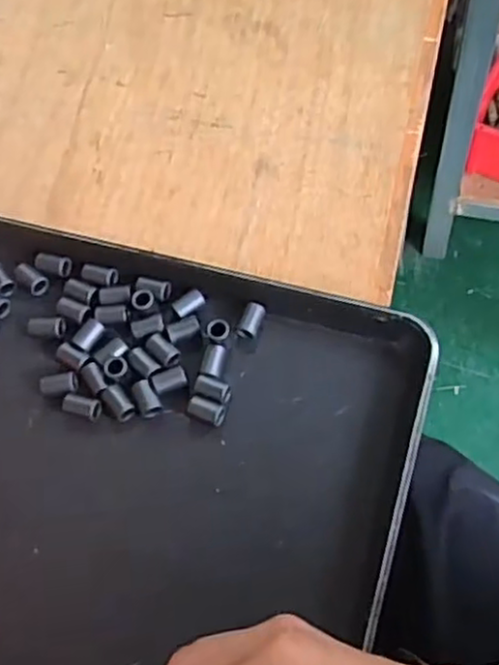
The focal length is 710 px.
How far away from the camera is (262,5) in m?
0.572

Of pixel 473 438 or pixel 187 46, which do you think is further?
pixel 473 438

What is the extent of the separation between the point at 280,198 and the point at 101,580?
27.2cm

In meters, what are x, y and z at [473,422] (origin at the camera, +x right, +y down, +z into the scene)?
(0.376, 0.151, 1.163)

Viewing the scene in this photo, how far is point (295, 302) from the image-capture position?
0.449m

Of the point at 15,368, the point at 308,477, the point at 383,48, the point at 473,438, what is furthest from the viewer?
the point at 473,438

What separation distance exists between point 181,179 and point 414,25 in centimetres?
22.4

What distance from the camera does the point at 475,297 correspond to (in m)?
1.243

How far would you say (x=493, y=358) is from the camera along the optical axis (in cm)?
120.4

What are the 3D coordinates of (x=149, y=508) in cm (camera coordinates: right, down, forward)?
(-5.8, 10.2, 41.5)

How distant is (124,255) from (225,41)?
0.694 ft

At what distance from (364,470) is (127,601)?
5.98 inches

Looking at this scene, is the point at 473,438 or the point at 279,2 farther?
the point at 473,438

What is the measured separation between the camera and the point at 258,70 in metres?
0.545

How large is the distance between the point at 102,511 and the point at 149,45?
0.368 m

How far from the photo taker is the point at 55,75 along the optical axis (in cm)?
57.1

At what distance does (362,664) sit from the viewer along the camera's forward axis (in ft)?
1.008

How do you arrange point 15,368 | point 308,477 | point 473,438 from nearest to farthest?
1. point 308,477
2. point 15,368
3. point 473,438

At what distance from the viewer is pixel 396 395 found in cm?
42.3

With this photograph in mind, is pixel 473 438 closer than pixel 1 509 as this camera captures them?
No

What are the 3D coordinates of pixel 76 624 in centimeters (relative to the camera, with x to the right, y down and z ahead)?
(-9.4, 16.0, 39.5)

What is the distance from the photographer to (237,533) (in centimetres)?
40.2

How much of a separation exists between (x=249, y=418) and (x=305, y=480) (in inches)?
2.02
